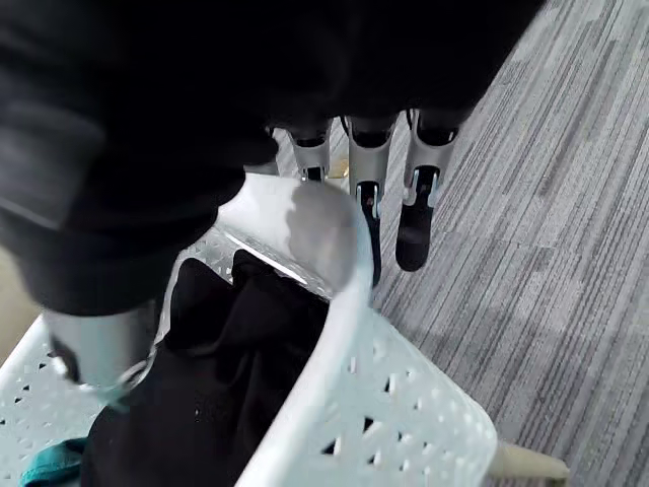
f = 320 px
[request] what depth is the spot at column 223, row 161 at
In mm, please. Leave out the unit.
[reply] 68
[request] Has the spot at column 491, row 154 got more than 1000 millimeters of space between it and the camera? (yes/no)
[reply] No
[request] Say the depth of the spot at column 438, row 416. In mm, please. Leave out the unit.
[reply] 144
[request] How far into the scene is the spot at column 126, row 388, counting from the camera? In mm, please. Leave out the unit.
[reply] 123
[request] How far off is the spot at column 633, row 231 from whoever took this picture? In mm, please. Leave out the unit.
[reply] 364
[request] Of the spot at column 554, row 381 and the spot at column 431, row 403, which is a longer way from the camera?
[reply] spot at column 554, row 381
